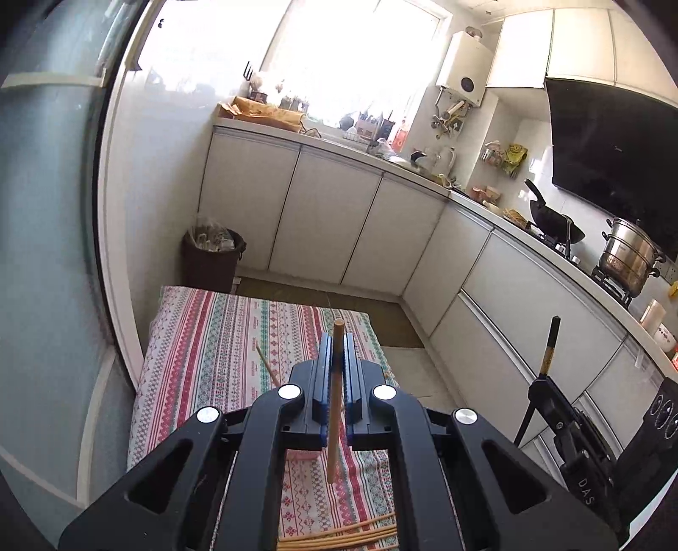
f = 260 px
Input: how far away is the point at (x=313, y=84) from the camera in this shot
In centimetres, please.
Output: Approximately 139 cm.
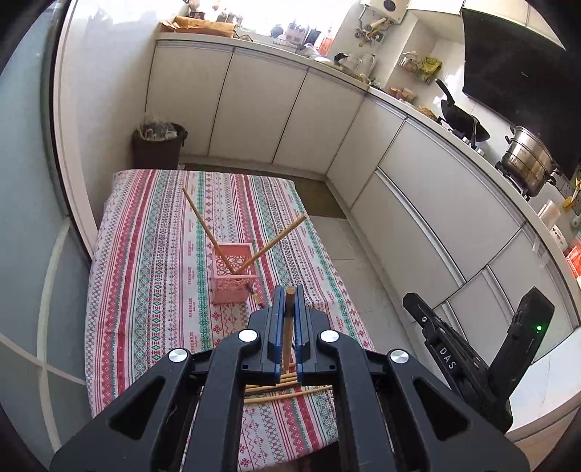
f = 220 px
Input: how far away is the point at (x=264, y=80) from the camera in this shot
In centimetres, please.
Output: Approximately 93 cm.
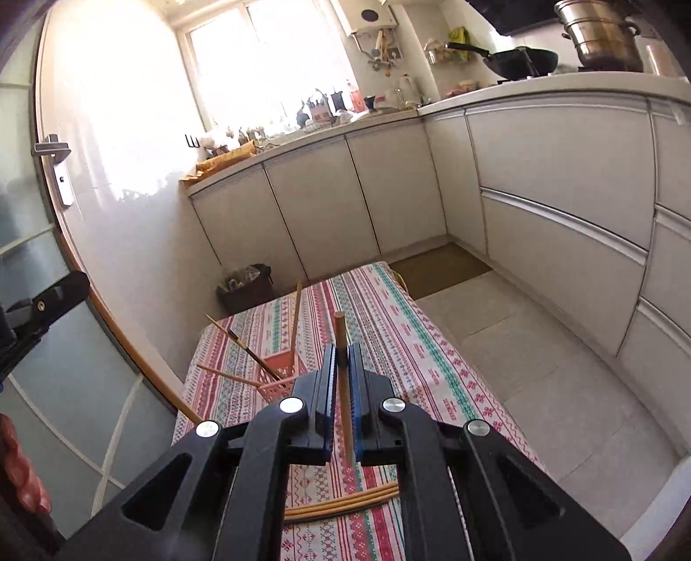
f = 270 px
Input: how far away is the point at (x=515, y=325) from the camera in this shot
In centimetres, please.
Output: Approximately 81 cm.
